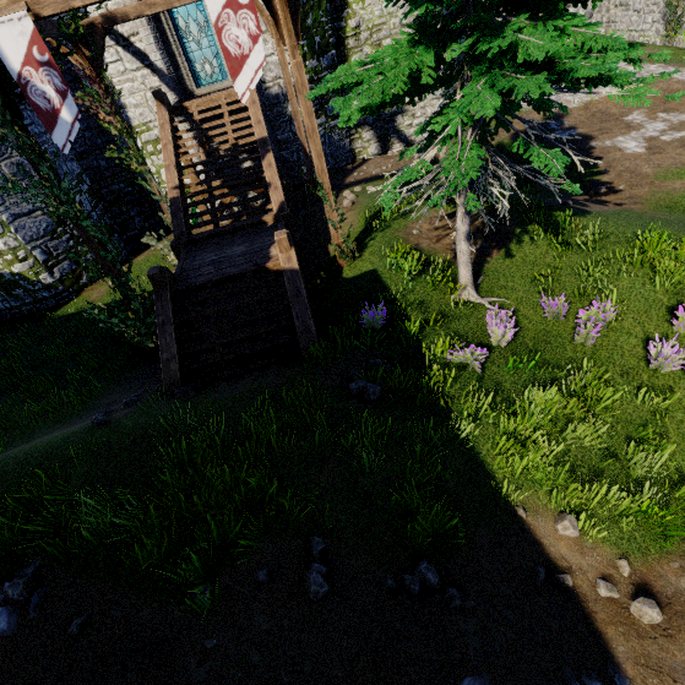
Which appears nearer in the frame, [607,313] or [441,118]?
[441,118]

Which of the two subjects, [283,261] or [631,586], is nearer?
[631,586]

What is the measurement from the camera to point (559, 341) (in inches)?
316

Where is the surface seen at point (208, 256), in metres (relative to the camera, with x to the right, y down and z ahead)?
(-3.54, -2.27, 10.44)

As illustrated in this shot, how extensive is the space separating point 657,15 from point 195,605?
116 feet

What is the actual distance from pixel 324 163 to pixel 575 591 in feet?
30.0

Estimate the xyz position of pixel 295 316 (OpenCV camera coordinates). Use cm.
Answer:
(-100, -55, 846)

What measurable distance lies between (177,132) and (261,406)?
433 inches

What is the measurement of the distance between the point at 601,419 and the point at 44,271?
18770mm

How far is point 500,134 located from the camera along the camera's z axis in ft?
59.4

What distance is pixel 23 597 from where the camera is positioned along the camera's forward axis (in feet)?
13.6

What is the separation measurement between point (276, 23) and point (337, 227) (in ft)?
13.7

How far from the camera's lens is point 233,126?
12.9 meters

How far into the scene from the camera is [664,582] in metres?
4.91

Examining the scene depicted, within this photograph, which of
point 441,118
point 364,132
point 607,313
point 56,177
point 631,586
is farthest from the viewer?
point 364,132

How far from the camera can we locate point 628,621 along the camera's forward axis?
182 inches

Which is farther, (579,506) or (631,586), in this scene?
(579,506)

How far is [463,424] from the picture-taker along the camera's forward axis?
631 centimetres

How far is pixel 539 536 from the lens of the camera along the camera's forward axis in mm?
5241

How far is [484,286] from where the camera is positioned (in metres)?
9.87

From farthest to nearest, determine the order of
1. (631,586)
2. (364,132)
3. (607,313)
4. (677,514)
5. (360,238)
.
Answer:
(364,132), (360,238), (607,313), (677,514), (631,586)

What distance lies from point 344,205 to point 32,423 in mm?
11091

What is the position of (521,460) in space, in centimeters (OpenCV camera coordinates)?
(271, 178, 591)
